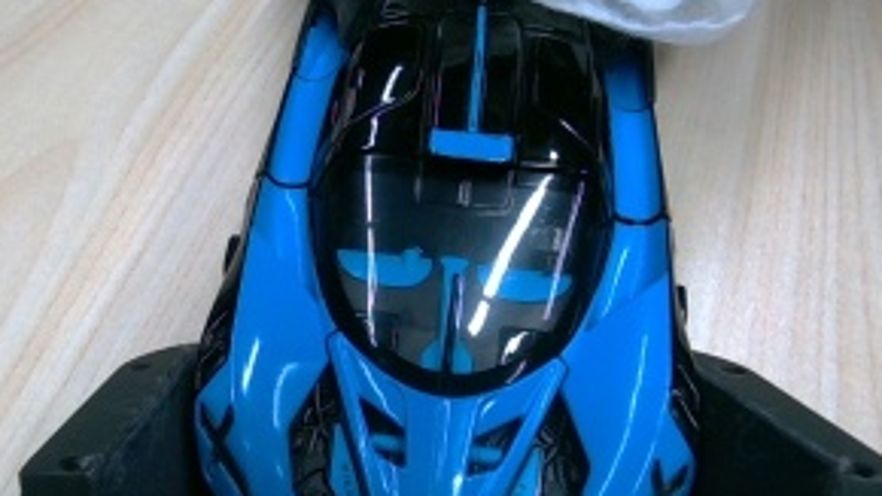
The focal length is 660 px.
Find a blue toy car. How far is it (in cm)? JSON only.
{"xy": [445, 397], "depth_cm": 7.7}
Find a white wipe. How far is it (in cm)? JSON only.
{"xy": [670, 10], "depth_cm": 9.5}
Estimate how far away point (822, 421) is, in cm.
7.0
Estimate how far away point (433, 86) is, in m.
0.091
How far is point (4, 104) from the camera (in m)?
0.140
